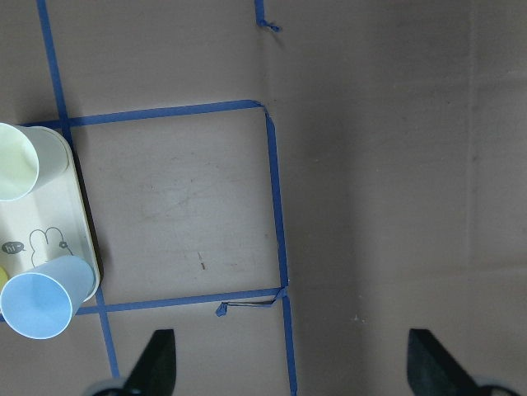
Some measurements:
### Which way does the cup travel if it's shoved outward, away from the photo's middle, right or left?
Left

### Within the frame, could more equal-width items be lined up side by side to the right of the cup than to its left?
Yes

